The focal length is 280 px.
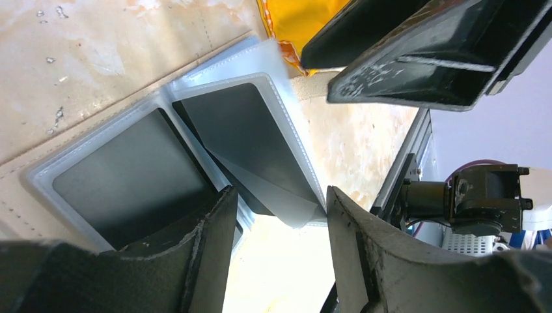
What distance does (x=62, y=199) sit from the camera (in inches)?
3.91

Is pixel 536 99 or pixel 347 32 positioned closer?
pixel 347 32

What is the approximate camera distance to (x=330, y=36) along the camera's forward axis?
0.478 ft

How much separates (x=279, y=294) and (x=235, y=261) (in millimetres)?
58

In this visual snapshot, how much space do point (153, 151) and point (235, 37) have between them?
92 millimetres

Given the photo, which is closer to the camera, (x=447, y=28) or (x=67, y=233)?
(x=67, y=233)

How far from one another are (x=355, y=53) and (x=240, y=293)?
160 mm

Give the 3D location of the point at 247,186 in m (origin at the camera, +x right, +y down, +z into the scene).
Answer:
(-0.018, 0.016, 0.155)

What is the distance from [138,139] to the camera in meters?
0.12

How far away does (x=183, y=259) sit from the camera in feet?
0.22

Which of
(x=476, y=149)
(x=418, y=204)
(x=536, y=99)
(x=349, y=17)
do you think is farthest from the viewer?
(x=476, y=149)

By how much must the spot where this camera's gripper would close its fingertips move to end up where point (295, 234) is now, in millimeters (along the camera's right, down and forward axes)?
(12, 43, 75)

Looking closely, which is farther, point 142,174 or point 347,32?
point 347,32

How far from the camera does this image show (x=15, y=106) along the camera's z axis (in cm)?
9.4

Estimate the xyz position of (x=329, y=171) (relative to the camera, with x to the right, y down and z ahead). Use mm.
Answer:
(46, 14, 269)

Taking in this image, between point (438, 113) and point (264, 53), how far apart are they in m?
0.61

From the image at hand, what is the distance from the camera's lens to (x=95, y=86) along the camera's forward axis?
113 mm

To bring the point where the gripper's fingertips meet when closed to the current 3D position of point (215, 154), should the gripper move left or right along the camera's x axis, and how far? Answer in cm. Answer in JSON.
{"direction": "left", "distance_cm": 3.4}

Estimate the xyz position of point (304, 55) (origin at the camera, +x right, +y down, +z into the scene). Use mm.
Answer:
(13, -54, 150)

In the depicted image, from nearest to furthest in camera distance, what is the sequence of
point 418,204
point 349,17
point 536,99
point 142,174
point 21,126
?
point 21,126, point 142,174, point 349,17, point 418,204, point 536,99

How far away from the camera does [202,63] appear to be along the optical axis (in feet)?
0.49

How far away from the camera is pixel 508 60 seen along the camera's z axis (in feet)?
0.43

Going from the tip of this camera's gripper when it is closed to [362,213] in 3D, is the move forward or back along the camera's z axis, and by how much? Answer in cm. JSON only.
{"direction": "back", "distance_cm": 4.6}

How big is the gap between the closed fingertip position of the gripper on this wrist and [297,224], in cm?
2.3

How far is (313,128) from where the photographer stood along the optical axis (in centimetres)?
24.8

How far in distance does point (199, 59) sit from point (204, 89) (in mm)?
46

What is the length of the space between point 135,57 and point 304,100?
0.460ft
